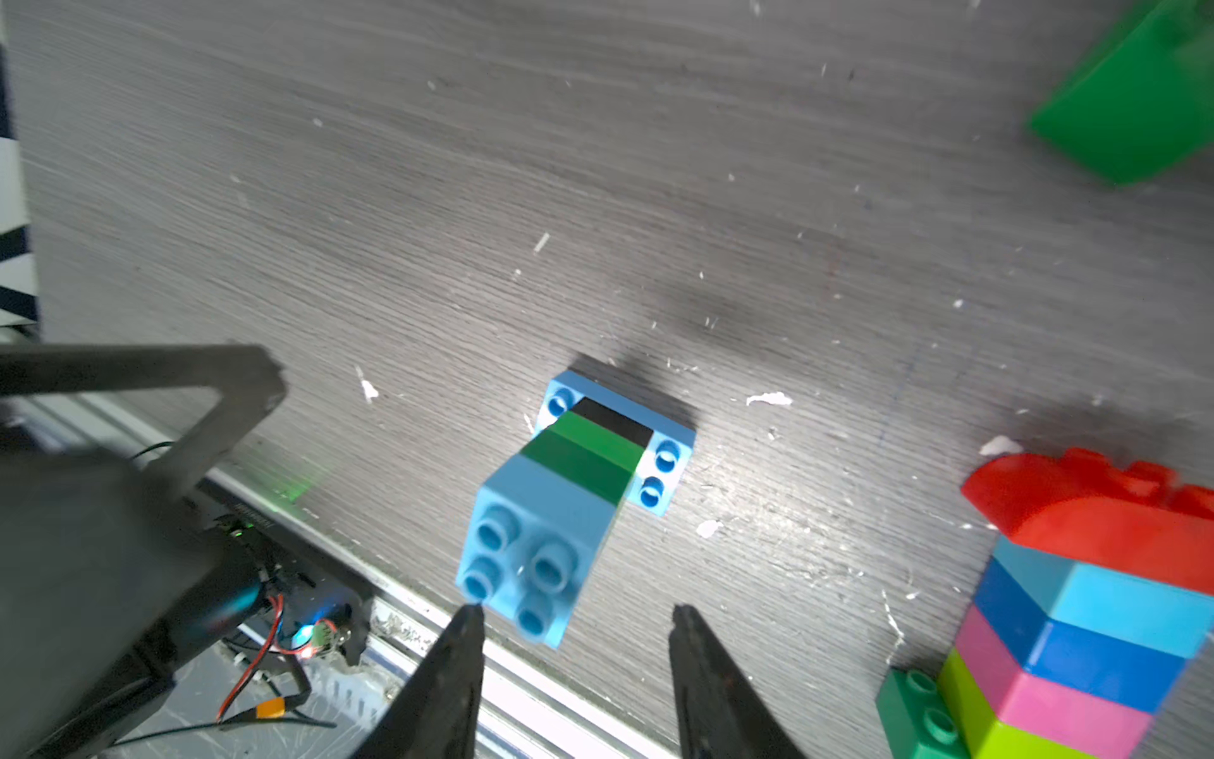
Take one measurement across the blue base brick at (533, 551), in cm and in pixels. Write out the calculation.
Actual size ≈ 3.1 cm
Edges: (470, 523), (587, 575)
Size in the image = √((587 - 470)² + (575 - 523)²) = 128 px
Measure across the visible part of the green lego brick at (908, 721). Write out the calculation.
Actual size ≈ 2.3 cm
Edges: (885, 729), (946, 708)
Size in the image = √((946 - 885)² + (729 - 708)²) = 65 px
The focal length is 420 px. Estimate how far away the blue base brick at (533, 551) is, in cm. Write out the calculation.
Distance from the camera = focal length · actual size / size in the image = 420 · 3.1 / 128 = 10.2 cm
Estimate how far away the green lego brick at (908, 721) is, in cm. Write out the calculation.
Distance from the camera = focal length · actual size / size in the image = 420 · 2.3 / 65 = 14.9 cm
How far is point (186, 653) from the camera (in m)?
0.246
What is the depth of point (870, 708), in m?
0.181
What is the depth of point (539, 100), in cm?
17.1
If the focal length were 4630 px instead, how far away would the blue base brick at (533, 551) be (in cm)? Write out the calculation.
Distance from the camera = focal length · actual size / size in the image = 4630 · 3.1 / 128 = 112.1 cm
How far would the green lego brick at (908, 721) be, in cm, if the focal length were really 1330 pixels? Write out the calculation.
Distance from the camera = focal length · actual size / size in the image = 1330 · 2.3 / 65 = 47.1 cm
